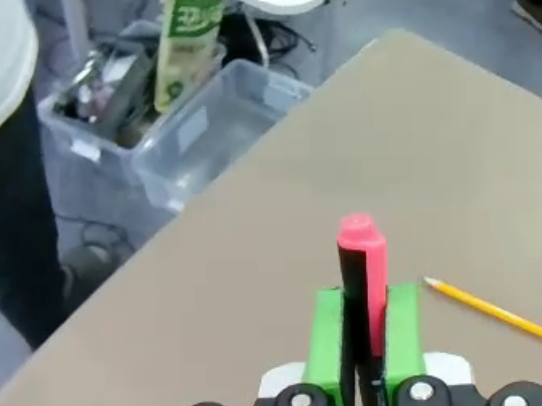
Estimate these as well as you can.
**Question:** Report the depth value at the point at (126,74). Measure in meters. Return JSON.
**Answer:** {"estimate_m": 1.66}

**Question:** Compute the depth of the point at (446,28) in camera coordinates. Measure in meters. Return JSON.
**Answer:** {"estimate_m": 2.31}

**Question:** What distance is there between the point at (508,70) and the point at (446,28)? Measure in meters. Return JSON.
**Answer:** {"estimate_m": 0.34}

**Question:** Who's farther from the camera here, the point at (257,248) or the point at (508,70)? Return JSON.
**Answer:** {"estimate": "point at (508,70)"}

